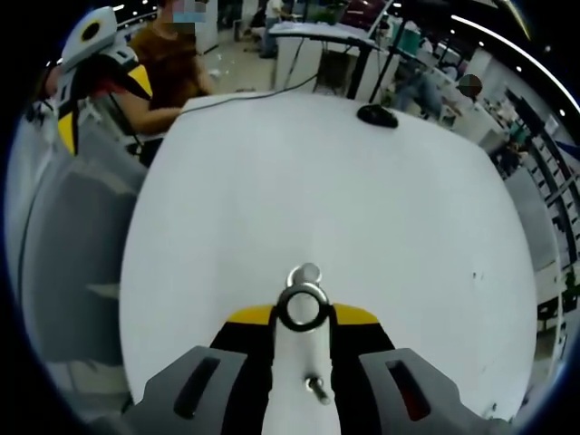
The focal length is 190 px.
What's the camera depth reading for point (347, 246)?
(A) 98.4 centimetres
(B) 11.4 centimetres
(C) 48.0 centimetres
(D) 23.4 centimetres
D
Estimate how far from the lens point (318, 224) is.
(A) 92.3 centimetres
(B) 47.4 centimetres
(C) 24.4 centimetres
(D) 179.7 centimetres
C
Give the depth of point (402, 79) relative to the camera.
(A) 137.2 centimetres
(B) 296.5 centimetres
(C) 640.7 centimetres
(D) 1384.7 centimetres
A
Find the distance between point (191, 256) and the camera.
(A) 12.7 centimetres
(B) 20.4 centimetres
B
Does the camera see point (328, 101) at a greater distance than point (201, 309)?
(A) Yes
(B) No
A
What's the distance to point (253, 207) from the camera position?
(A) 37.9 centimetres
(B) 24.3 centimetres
B
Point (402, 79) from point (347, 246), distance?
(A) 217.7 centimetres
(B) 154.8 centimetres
A
